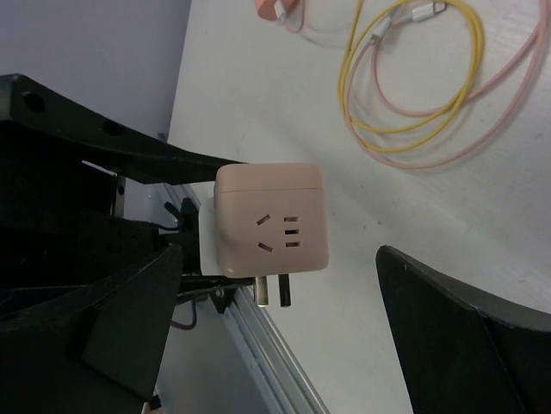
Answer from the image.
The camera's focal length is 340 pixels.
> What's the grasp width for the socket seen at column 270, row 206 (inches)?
2.1 inches
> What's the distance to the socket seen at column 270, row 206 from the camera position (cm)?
16.7 centimeters
